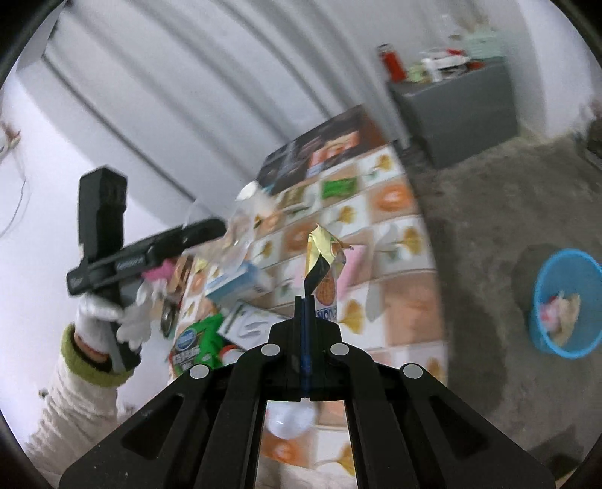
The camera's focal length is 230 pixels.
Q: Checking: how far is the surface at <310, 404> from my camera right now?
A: 0.253 m
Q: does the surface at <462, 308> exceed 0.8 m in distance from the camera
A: no
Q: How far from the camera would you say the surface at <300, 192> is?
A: 0.513 m
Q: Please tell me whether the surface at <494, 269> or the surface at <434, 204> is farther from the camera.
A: the surface at <434, 204>
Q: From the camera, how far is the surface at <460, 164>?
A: 0.848 m
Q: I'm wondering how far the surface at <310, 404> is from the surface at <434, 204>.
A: 0.882 m
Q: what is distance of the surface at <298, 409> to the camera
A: 0.248 m
